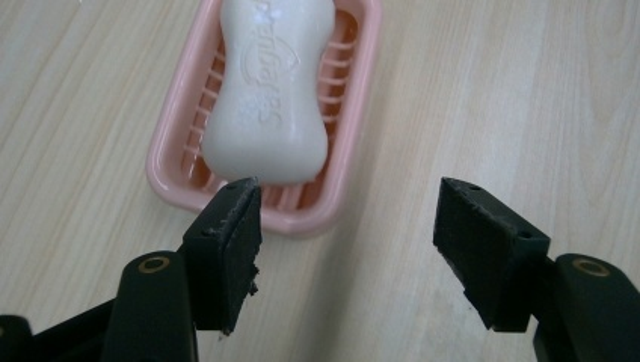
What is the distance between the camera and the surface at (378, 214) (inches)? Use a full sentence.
The range from the camera to the surface at (378, 214) is 6.4 in.
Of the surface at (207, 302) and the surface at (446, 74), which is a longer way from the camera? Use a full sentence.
Between the surface at (207, 302) and the surface at (446, 74), the more distant from the lens is the surface at (446, 74).
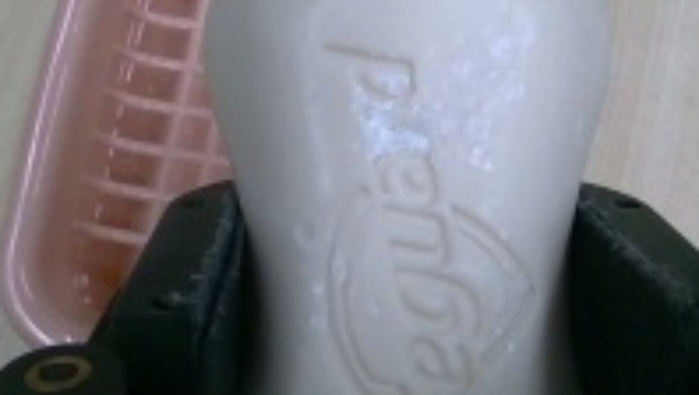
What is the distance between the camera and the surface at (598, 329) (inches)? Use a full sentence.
The range from the camera to the surface at (598, 329) is 3.2 in.
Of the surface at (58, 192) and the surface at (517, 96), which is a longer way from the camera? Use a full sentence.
Between the surface at (58, 192) and the surface at (517, 96), the more distant from the lens is the surface at (58, 192).
